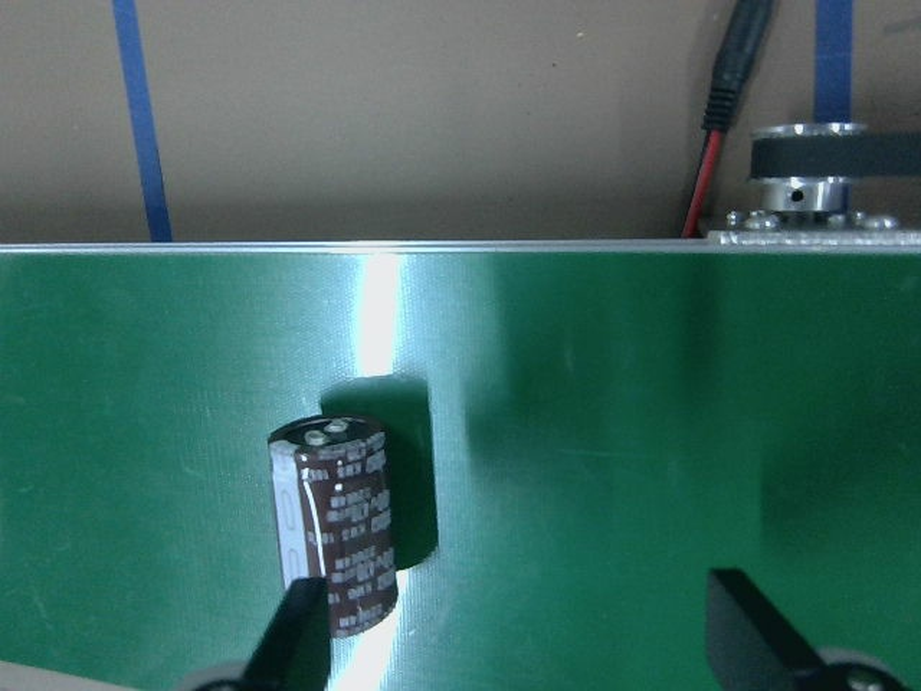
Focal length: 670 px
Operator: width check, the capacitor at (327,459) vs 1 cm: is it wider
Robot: Yep.
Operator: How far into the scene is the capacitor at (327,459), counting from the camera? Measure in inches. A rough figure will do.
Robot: About 6 in.
